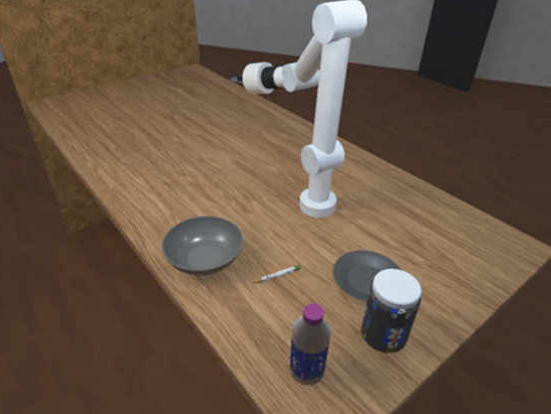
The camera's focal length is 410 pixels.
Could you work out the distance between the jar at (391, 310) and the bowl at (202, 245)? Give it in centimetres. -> Roughly 45 cm in a straight line.
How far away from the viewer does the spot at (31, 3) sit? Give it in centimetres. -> The depth is 140 cm.
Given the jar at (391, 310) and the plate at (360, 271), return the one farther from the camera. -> The plate is the farther one.
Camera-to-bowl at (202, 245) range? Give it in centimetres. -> Its depth is about 93 cm.
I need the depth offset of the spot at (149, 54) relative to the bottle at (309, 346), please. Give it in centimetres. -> 114 cm farther.
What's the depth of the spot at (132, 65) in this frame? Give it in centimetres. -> It's 173 cm away.
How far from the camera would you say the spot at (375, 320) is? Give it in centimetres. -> That's 69 cm.
